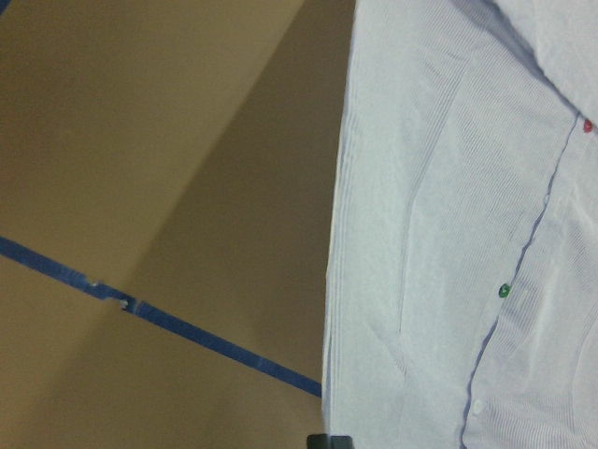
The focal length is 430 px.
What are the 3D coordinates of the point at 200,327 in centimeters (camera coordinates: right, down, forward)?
(-6.9, 7.0, 30.3)

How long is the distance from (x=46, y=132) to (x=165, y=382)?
0.579 ft

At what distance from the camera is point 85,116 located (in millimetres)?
274

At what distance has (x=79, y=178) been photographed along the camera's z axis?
27.5 cm

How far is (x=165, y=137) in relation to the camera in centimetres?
29.1

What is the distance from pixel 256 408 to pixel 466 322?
0.163m

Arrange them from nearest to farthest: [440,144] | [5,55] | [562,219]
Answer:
1. [5,55]
2. [440,144]
3. [562,219]

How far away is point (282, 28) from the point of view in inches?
12.34

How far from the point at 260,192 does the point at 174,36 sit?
0.118 metres

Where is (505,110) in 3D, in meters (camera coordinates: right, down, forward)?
(0.157, -0.089, 0.332)

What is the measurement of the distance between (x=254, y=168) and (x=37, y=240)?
145 mm

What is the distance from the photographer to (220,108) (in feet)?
0.990

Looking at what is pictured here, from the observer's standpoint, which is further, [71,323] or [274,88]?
[274,88]

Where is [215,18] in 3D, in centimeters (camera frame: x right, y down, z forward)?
(-5.8, -14.3, 29.8)

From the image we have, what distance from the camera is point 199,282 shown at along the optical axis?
0.303 metres

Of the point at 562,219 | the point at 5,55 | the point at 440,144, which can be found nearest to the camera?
the point at 5,55

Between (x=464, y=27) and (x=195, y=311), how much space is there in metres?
0.285

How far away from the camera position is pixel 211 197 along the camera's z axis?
30.2cm

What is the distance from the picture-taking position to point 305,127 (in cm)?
32.2

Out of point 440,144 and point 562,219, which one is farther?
point 562,219

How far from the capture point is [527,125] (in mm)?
340

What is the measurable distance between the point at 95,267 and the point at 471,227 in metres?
0.259

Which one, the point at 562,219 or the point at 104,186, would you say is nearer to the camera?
the point at 104,186
